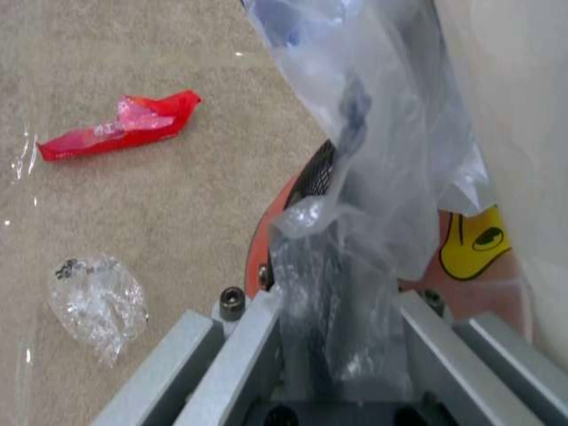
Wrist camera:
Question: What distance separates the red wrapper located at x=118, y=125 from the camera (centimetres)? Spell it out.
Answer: Forty-six centimetres

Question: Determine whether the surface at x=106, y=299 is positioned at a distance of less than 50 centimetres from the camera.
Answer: Yes

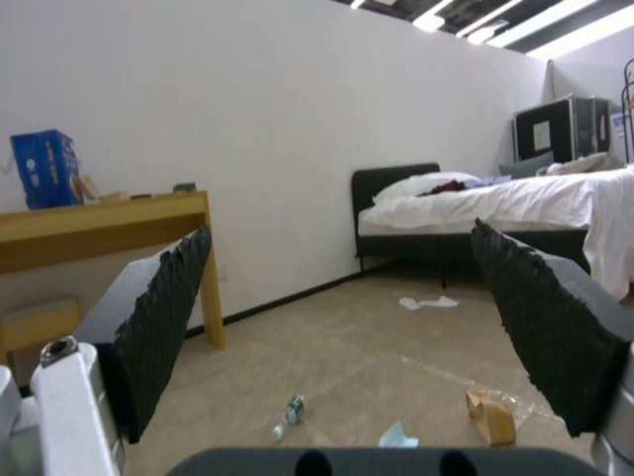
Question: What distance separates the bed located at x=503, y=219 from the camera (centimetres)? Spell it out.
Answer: Two hundred ten centimetres

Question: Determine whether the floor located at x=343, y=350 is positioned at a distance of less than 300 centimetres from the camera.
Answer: Yes

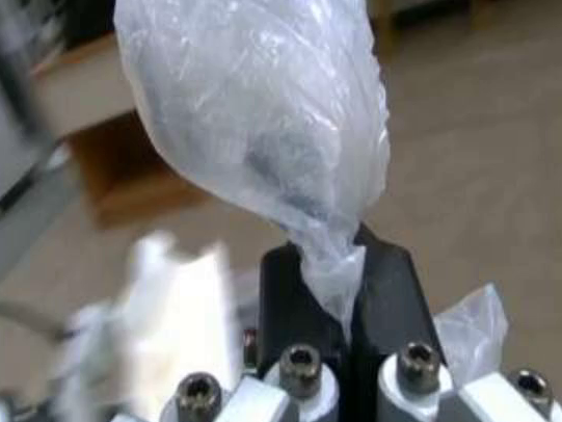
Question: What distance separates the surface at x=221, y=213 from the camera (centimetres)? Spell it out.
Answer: One hundred forty-eight centimetres

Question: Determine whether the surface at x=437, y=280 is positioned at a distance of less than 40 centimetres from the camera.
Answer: No

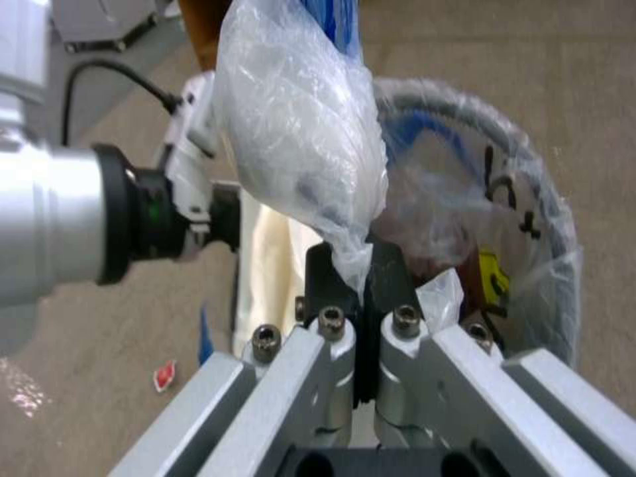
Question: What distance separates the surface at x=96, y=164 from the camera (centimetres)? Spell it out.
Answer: Twenty centimetres

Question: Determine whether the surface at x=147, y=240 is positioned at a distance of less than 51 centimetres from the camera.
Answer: Yes

